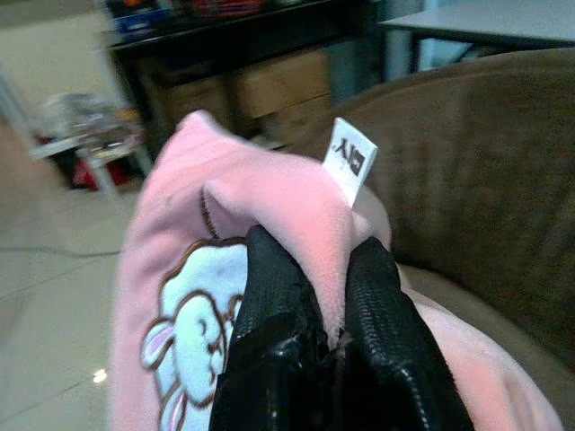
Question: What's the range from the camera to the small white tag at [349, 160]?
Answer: It's roughly 85 millimetres from the lens.

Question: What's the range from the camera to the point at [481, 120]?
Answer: It's roughly 578 millimetres from the lens.

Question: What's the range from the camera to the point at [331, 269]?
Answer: It's roughly 67 millimetres from the lens.

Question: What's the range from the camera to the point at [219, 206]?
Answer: It's roughly 119 millimetres from the lens.

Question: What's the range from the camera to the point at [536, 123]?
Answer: It's roughly 523 millimetres from the lens.

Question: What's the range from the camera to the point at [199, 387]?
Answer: It's roughly 120 millimetres from the lens.

